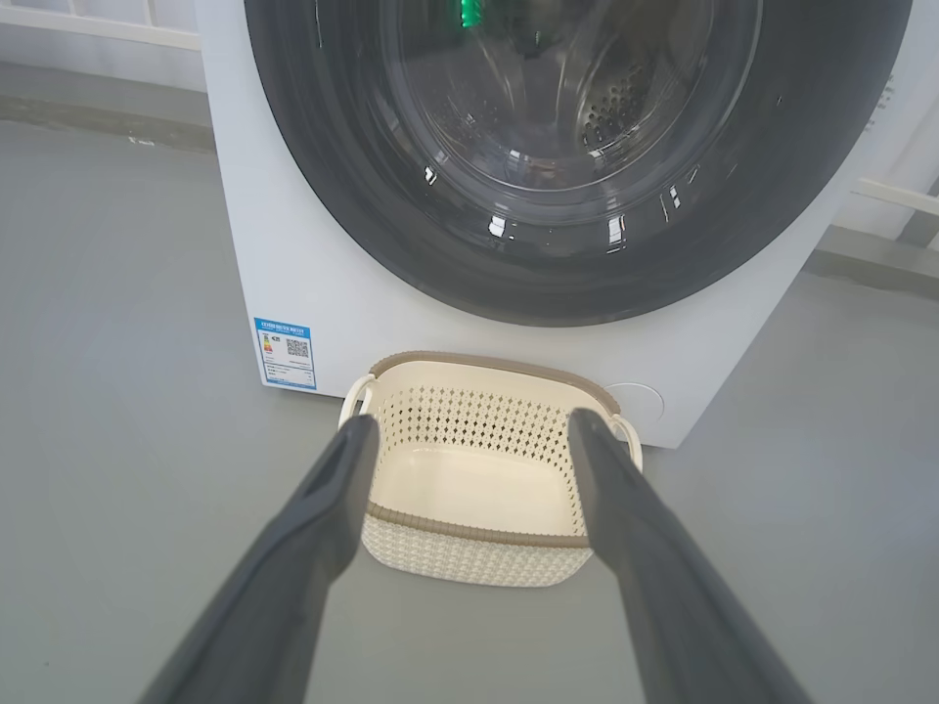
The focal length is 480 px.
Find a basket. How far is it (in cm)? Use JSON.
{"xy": [471, 509], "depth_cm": 53.5}
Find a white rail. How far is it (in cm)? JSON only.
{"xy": [119, 30], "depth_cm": 102.6}
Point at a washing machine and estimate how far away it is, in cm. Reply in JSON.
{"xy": [537, 177], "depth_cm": 43.6}
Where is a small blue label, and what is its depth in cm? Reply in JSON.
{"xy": [285, 343], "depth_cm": 55.0}
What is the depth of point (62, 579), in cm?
40.7
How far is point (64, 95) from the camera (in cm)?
102.3
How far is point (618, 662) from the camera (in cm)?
43.0
